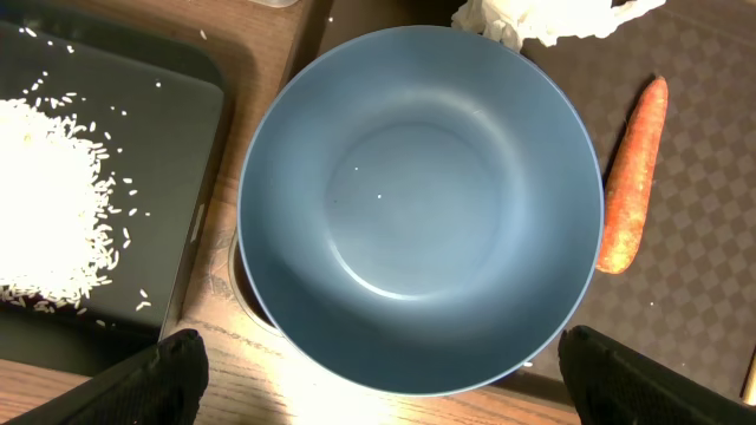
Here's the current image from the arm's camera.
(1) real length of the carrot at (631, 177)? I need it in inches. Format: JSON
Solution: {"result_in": 5.1}
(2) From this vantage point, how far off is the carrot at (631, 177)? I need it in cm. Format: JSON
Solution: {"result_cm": 24.4}
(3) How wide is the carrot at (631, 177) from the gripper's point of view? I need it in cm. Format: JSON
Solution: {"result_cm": 2.5}
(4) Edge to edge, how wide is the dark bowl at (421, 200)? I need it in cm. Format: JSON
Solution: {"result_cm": 19.7}
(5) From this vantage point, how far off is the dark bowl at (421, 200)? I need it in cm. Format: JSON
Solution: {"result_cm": 25.2}
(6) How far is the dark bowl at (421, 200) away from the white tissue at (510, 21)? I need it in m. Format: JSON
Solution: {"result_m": 0.123}
